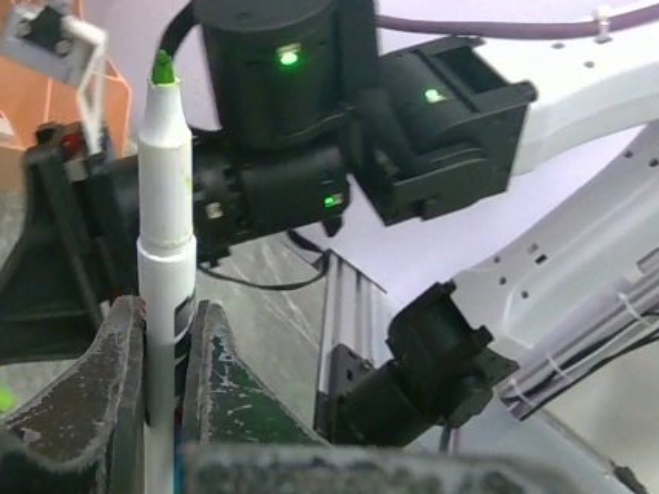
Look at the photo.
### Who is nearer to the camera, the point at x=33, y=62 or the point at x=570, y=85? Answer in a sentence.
The point at x=33, y=62 is nearer.

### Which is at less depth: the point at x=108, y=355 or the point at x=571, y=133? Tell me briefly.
The point at x=108, y=355, I think.

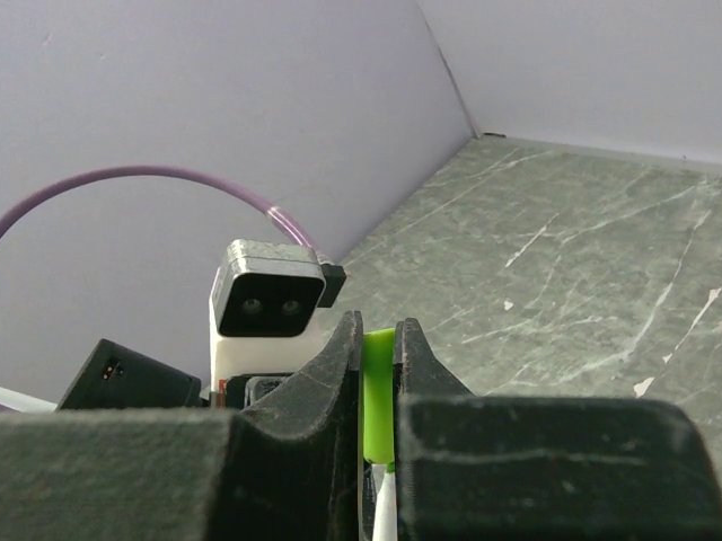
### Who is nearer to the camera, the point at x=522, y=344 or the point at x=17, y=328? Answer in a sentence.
The point at x=522, y=344 is nearer.

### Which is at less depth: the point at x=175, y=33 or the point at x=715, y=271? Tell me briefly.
The point at x=715, y=271, I think.

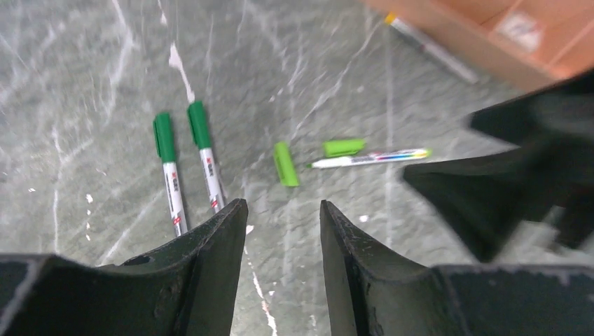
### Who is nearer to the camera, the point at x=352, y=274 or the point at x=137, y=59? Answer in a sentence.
The point at x=352, y=274 is nearer.

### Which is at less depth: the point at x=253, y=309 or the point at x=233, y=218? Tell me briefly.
The point at x=233, y=218, I think.

